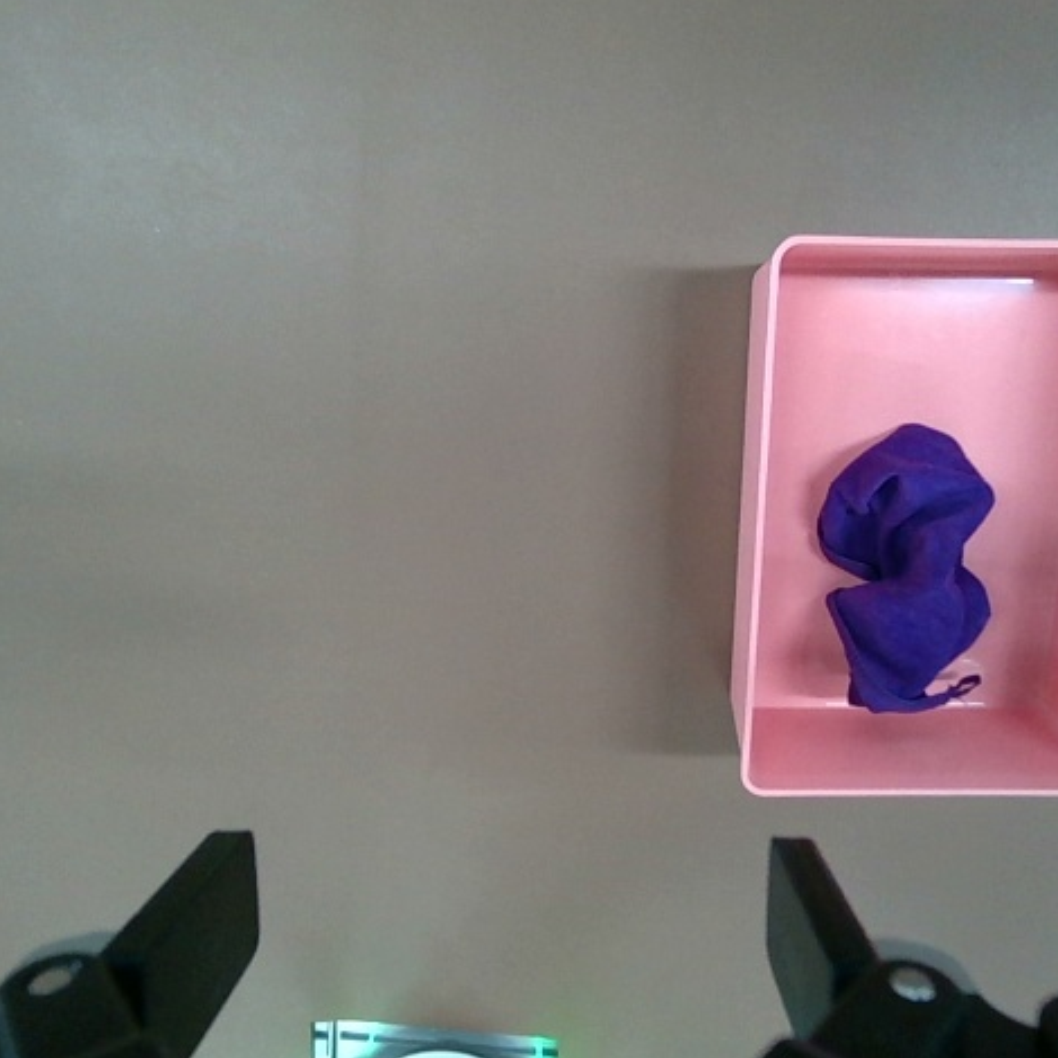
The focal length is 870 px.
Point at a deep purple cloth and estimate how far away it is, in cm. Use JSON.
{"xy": [901, 512], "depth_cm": 53.7}
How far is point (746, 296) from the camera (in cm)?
54.6
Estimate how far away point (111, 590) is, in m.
0.597
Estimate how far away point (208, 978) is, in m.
0.130
